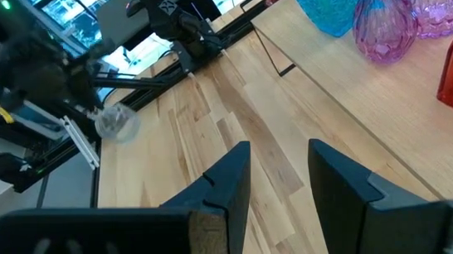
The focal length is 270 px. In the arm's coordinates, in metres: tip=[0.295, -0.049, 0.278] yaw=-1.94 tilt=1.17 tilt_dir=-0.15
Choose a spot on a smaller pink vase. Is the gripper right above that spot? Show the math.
Smaller pink vase: at (386, 26)
Spot straight below the gripper: below the image
Gap right in the image ≈ 0.083 m
Gap up in the image ≈ 0.167 m
Image right, in the arm's axes = (cos(yaw), sin(yaw)) = (cos(-1.94), sin(-1.94)) = (-0.361, -0.933)
Image up, in the arm's axes = (-sin(yaw), cos(yaw)) = (0.933, -0.361)
Move = gap right · image right + gap up · image up = 0.083 · (-0.361, -0.933) + 0.167 · (0.933, -0.361) = (0.126, -0.138) m
New position = tip + move = (0.295, -0.049) + (0.126, -0.138) = (0.421, -0.187) m
Length of the move = √(0.126² + (-0.138)²) = 0.187 m
Lined up (within 0.02 m)? 0.187 ≥ 0.02, so no
